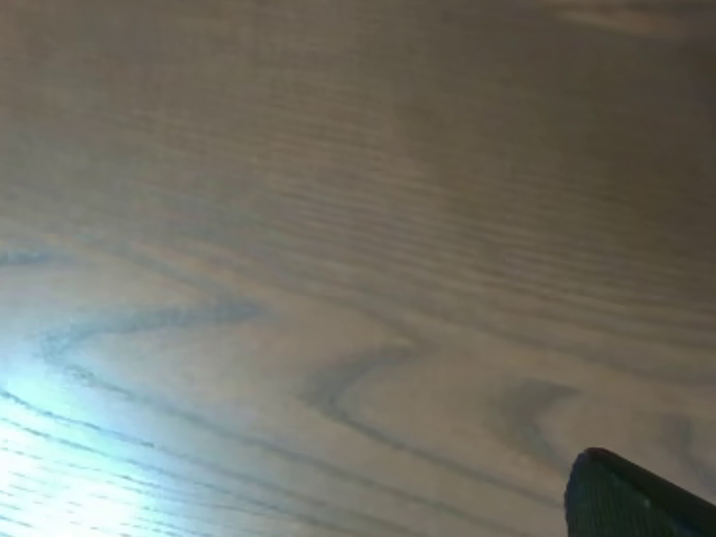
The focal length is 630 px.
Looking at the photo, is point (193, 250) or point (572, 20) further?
point (572, 20)

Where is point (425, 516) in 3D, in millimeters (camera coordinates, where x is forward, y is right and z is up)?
(320, 32, -122)

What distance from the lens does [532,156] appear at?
33.2cm

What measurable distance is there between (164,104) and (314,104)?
7.7 cm

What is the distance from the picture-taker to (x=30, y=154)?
12.06 inches

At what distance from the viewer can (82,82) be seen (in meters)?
0.31

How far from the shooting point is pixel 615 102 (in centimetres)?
33.8

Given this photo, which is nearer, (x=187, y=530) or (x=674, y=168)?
(x=187, y=530)

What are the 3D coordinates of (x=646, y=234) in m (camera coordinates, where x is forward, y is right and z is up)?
(0.336, 0.139, 0.017)

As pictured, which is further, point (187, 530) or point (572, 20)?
point (572, 20)

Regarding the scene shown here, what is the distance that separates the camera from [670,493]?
0.08 meters

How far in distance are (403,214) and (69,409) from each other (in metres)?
0.20

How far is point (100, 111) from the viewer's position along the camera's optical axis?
1.020 ft

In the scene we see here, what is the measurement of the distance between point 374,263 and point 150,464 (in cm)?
15.2

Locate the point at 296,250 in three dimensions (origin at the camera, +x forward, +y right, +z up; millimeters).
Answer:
(319, -32, 9)

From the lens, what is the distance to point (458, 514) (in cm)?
32.2

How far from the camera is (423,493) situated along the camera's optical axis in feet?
1.05

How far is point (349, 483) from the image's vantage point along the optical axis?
1.041 feet

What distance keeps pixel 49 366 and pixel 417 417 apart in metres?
0.19

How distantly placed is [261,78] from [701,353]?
255 mm

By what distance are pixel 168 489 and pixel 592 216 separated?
0.25m
